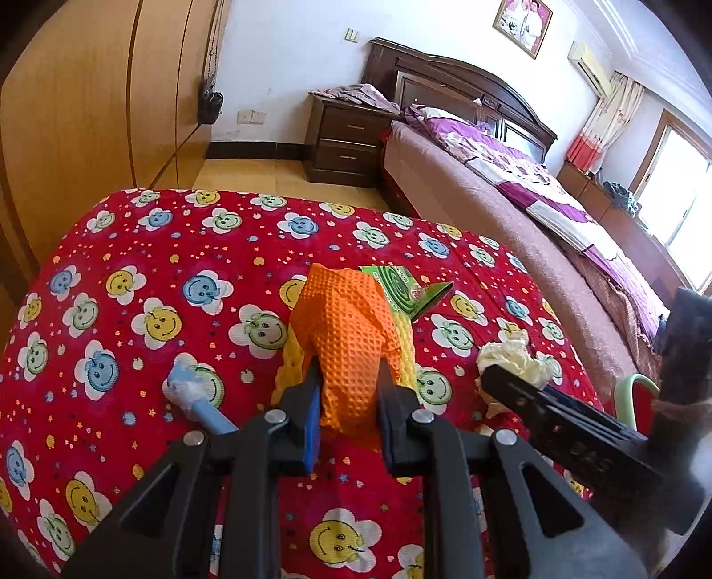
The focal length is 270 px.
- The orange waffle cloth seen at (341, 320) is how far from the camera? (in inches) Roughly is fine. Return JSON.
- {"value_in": 4}
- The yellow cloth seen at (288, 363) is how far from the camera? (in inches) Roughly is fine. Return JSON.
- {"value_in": 6}
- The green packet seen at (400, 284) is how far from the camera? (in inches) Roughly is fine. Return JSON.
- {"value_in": 9}
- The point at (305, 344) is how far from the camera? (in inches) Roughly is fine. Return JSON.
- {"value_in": 5}
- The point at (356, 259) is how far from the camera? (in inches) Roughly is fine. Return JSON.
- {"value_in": 9}
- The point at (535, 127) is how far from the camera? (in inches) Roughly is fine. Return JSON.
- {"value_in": 71}
